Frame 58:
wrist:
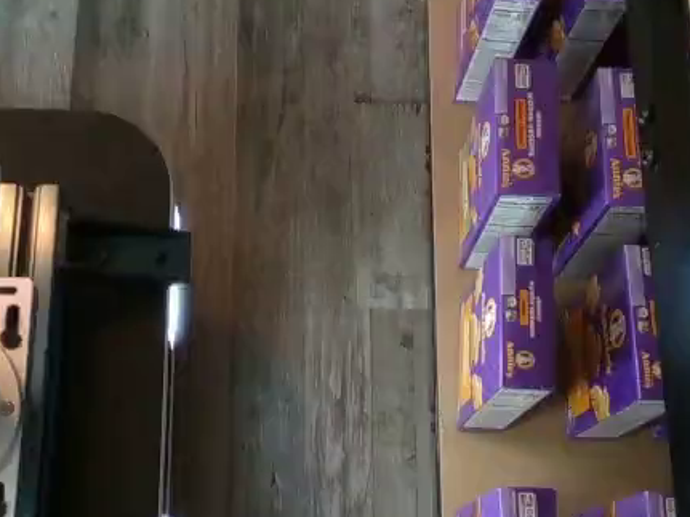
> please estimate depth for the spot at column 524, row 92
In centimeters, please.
79 cm.
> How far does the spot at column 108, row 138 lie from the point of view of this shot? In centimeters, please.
86 cm.
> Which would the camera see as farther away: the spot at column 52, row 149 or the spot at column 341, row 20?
The spot at column 341, row 20.
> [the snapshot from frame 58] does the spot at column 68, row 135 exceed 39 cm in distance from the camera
Yep.
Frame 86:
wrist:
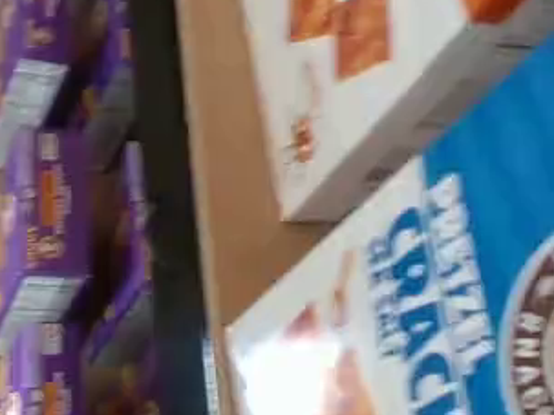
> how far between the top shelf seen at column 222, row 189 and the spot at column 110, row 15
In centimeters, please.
66 cm.
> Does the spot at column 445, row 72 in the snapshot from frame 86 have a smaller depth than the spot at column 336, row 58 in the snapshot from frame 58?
Yep.
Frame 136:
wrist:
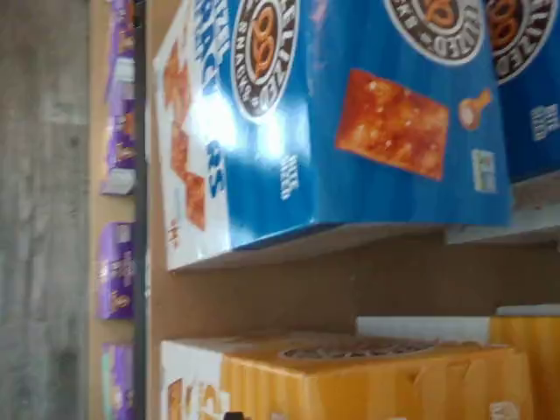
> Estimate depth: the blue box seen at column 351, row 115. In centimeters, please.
15 cm.
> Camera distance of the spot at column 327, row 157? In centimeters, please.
15 cm.
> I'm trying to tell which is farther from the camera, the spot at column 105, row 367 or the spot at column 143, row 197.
The spot at column 105, row 367.
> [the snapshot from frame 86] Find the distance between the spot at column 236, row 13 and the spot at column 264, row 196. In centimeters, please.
9 cm.
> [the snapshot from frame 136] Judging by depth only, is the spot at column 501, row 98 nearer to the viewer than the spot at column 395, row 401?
Nope.
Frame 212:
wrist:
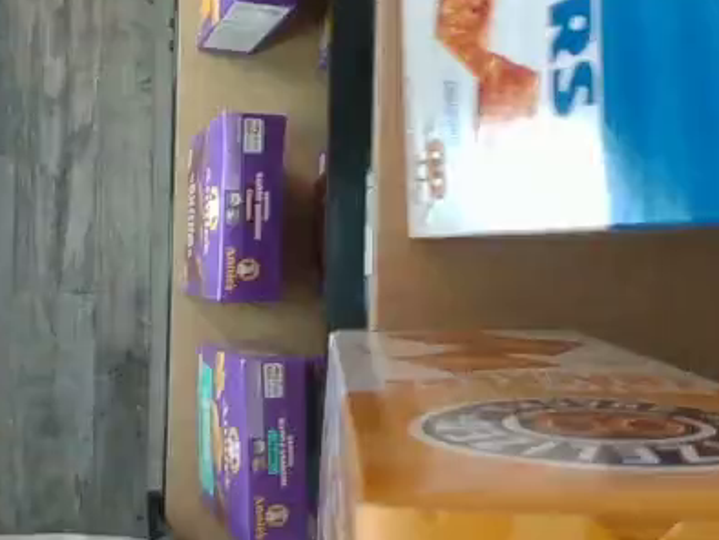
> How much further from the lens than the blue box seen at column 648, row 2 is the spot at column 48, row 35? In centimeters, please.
82 cm.
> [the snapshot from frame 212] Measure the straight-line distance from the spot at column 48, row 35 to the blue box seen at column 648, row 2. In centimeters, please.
91 cm.
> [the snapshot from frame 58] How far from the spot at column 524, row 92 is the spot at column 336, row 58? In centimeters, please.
47 cm.
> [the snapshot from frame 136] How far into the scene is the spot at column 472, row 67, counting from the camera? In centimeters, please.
17 cm.
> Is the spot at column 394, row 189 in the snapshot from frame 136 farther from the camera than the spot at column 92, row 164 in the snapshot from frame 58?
Nope.
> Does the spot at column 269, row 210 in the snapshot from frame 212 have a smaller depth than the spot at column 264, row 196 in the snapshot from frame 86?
Nope.
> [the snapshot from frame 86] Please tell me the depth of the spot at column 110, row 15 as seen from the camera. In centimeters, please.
105 cm.
